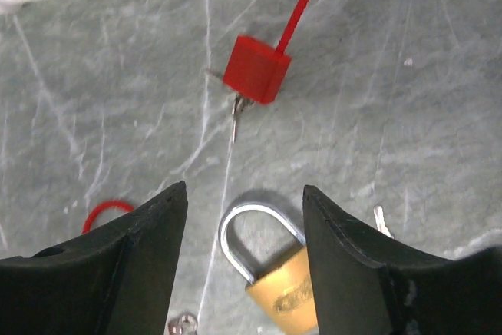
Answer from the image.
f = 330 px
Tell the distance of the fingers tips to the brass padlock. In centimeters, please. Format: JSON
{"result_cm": 11}
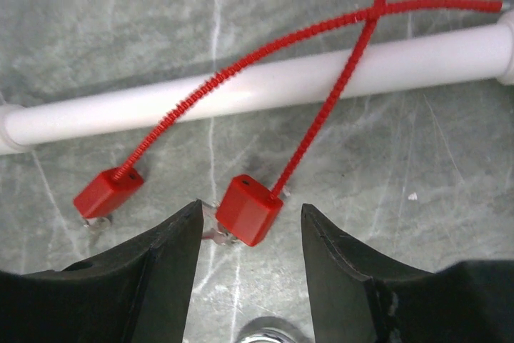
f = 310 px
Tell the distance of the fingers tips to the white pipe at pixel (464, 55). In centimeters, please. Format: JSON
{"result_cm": 13}
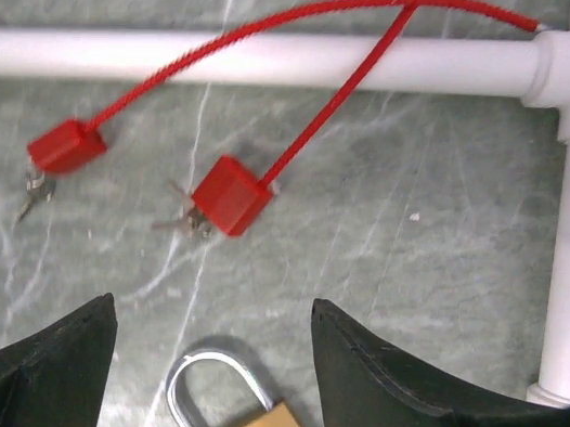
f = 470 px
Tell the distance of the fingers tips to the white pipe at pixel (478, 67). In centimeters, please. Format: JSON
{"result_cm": 18}
